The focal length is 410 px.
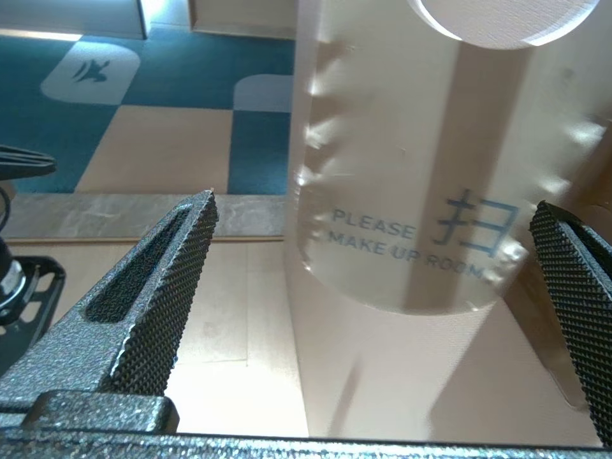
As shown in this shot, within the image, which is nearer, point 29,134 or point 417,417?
point 417,417

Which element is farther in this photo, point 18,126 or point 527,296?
point 18,126

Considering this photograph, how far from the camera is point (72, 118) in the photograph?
175.2 cm

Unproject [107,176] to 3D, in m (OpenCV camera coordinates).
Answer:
(-0.692, -0.186, 1.493)

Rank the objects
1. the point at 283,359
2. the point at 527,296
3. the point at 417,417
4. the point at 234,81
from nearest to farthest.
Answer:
the point at 527,296
the point at 417,417
the point at 283,359
the point at 234,81

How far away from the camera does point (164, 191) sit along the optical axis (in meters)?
1.442

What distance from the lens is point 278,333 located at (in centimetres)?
111.2

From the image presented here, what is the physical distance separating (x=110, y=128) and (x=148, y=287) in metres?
1.832

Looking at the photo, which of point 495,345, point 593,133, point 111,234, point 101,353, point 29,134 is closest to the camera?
point 101,353

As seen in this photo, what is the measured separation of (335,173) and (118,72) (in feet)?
7.284

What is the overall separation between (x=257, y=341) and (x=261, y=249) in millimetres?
322

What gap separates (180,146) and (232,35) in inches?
44.32

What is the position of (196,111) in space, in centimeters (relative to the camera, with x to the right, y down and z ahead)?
(-47.3, -51.1, 182.5)

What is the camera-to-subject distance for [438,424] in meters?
0.282

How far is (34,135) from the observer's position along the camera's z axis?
1.653 meters

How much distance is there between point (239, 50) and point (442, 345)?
231.5 centimetres

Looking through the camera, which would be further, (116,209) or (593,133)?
(116,209)

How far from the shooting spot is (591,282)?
8.1 centimetres

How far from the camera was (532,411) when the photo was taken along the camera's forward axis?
184 millimetres

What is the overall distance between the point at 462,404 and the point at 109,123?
1814mm

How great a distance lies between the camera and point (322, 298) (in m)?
0.691

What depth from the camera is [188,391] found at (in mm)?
993

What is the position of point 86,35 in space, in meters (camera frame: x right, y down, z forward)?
(-1.175, -1.043, 2.296)
